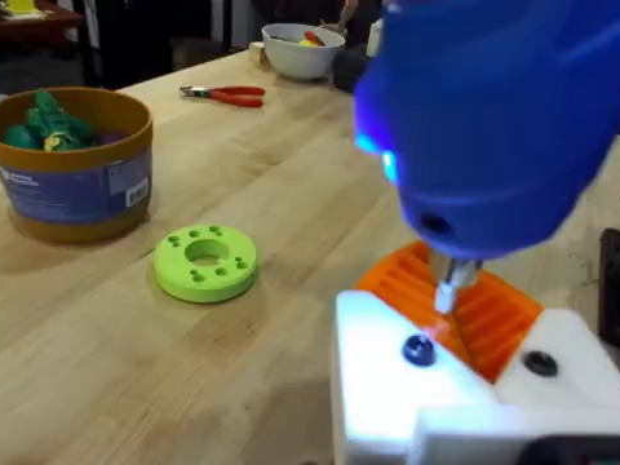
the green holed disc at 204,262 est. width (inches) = 3
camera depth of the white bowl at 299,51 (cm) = 80
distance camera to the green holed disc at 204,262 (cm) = 42
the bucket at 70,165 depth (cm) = 37
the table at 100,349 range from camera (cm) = 34
